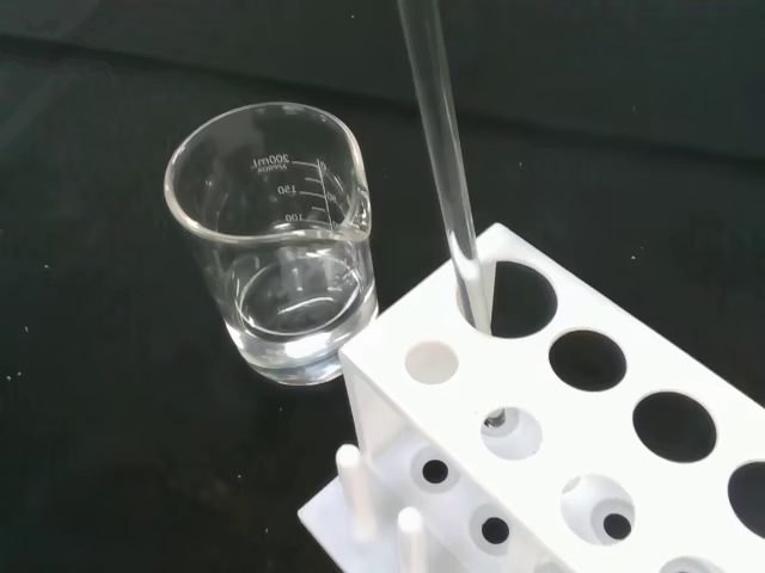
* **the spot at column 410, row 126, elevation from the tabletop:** 0 mm
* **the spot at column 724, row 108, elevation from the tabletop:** 0 mm
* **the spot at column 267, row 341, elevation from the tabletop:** 30 mm
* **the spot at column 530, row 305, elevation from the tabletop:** 83 mm
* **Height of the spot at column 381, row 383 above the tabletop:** 90 mm
